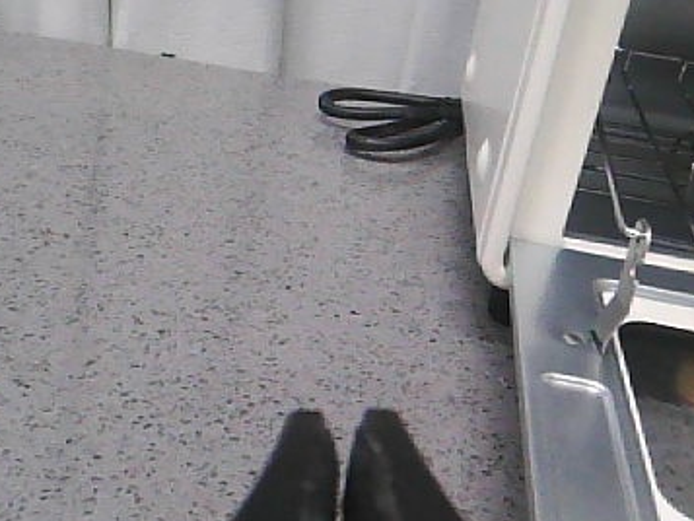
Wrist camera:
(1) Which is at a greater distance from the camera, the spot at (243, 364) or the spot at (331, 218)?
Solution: the spot at (331, 218)
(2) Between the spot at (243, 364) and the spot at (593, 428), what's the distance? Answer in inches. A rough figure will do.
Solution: about 5 inches
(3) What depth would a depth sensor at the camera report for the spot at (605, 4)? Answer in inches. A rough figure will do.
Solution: about 11 inches
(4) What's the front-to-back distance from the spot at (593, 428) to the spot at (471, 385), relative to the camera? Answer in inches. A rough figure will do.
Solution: about 3 inches
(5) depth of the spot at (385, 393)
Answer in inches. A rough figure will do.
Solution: about 13 inches
